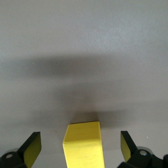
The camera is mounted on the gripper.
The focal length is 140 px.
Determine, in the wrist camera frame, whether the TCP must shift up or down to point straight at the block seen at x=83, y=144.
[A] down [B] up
[A] down

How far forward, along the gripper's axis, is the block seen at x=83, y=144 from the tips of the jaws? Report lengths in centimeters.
0.8 cm

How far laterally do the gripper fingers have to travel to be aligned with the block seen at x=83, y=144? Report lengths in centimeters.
0.3 cm to the right

